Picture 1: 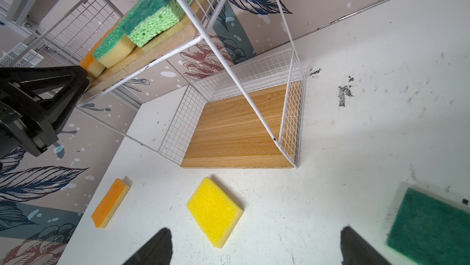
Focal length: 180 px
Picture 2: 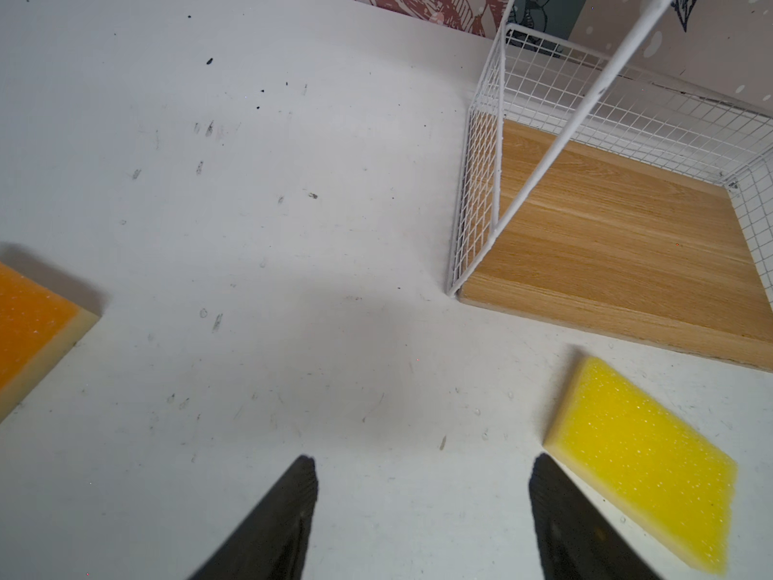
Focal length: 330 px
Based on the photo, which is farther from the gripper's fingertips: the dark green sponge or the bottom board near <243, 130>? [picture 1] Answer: bottom board
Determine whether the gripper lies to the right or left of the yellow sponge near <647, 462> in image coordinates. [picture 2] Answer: left
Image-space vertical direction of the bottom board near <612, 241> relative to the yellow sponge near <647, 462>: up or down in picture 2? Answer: up
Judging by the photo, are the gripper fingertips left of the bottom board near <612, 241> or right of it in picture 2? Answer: left
